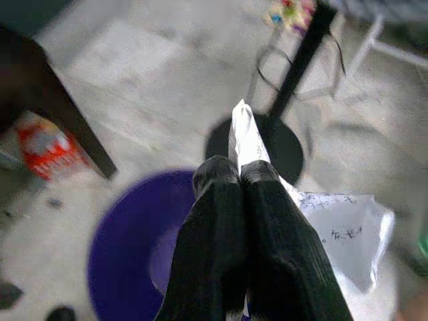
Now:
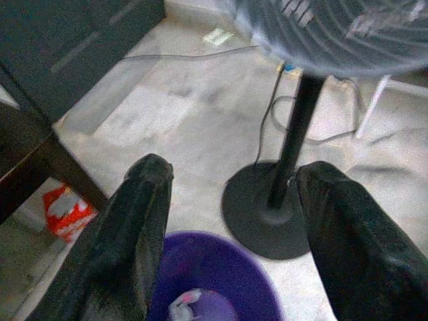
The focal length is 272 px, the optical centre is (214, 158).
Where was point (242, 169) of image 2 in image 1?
[226, 118]
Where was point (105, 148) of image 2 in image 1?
[82, 87]
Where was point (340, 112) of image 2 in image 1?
[322, 69]
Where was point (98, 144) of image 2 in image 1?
[76, 83]
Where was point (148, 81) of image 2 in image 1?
[127, 16]
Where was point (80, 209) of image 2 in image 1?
[60, 147]
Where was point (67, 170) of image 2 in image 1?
[59, 103]
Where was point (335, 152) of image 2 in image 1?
[313, 108]
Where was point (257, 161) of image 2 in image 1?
hidden
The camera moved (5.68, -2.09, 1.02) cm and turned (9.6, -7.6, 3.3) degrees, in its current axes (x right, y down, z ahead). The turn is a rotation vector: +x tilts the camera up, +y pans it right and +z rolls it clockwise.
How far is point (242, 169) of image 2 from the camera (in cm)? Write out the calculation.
In image 1: (226, 118)
Lens distortion: small
Without the rotation = (226, 118) rotated by (-9.6, 7.6, -3.3) degrees = (261, 162)
Parallax in x = 261 − 242 = 19 px
Pixels from centre = 261 − 214 = 47 px
Depth = (focal length × move right − pixels from centre × move ahead) / parallax = (272 × 5.68 − 47 × 1.02) / 19 = (1544.96 − 47.94) / 19 = 1497.02 / 19 = 78.8 cm
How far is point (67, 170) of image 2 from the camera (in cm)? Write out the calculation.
In image 1: (59, 103)
Lens distortion: small
Without the rotation = (59, 103) rotated by (-9.6, 7.6, -3.3) degrees = (104, 159)
Parallax in x = 104 − 67 = 37 px
Pixels from centre = 104 − 214 = -110 px
Depth = (focal length × move right − pixels from centre × move ahead) / parallax = (272 × 5.68 − (-110) × 1.02) / 37 = (1544.96 − (-112.2)) / 37 = 1657.16 / 37 = 44.8 cm
